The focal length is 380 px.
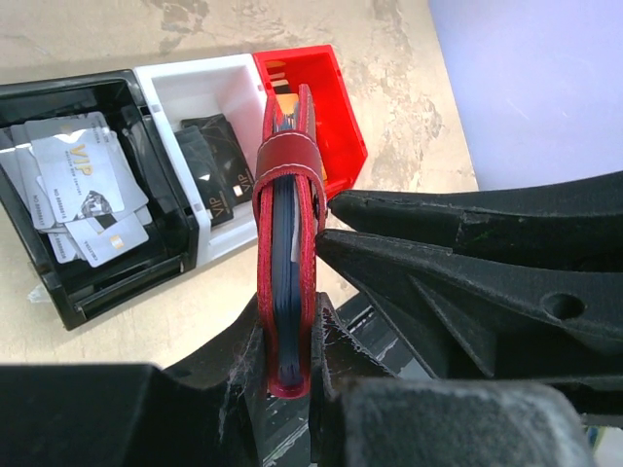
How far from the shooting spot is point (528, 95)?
71.7 centimetres

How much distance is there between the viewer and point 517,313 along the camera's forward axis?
114 millimetres

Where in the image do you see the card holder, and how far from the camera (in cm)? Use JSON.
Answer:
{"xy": [287, 243], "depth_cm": 11.4}

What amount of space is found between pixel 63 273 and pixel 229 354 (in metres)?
0.30

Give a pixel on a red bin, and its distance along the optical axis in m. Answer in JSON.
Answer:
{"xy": [341, 126], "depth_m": 0.479}

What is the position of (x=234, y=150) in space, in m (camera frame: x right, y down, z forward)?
(-0.093, -0.098, 0.427)

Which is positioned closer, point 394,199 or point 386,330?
point 394,199

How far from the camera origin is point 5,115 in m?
0.28

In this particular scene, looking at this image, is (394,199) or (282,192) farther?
(394,199)

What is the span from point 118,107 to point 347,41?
0.38 meters

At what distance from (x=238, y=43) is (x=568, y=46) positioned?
572 millimetres

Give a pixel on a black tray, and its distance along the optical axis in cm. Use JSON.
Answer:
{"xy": [117, 292], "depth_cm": 32.0}

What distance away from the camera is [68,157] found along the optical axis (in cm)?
31.8

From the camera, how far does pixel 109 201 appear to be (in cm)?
33.4

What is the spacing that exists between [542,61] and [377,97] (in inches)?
13.00

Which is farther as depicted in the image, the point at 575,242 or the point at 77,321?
the point at 77,321

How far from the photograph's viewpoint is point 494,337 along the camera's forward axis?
127 millimetres

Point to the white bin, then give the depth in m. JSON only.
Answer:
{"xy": [195, 73], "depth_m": 0.341}

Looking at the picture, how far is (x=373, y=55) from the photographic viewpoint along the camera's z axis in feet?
2.04

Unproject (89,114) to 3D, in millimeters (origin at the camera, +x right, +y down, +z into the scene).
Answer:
(-202, -109, 332)

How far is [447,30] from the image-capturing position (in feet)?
2.53
